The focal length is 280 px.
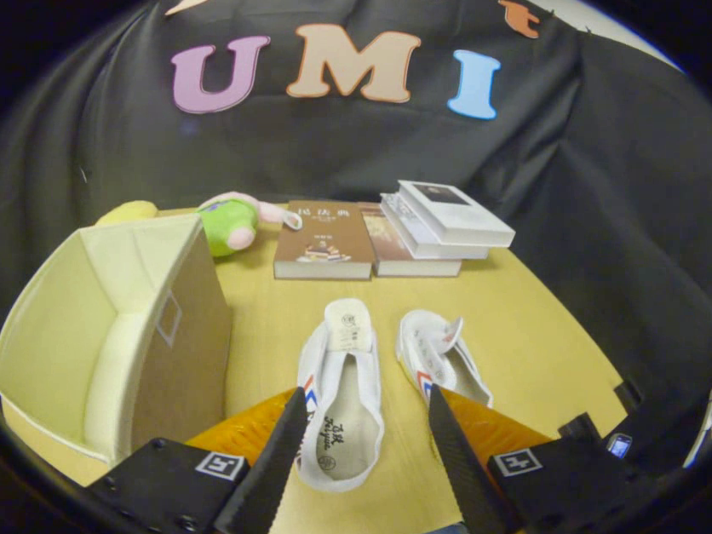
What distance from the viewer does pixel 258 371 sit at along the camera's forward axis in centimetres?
30.8

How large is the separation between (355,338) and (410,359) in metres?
0.07

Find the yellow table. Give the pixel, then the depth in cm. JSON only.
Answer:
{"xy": [529, 341], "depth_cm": 37.9}

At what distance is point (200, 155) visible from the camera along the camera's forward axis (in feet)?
2.33

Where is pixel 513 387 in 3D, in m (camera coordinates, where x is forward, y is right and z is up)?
(0.305, 0.216, -0.188)

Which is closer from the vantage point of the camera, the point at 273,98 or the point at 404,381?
the point at 404,381

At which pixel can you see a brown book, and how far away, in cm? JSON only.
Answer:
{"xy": [323, 241], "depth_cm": 52.0}

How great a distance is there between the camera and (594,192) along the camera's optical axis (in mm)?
693

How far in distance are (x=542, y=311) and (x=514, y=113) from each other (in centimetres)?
83.6

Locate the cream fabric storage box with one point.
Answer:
(114,341)

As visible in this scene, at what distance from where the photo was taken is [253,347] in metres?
0.34

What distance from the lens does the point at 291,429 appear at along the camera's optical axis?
103 millimetres

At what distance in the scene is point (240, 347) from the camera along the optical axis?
336 mm

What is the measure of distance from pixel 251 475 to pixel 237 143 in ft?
2.94

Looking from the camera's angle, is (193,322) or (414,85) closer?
(193,322)

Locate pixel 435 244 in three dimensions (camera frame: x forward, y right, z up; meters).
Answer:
(0.497, 0.145, 0.048)

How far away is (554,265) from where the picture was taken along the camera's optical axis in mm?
907

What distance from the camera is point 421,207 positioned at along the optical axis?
58.0 centimetres

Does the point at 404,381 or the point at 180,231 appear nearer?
the point at 180,231

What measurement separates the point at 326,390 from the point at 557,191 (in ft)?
3.80
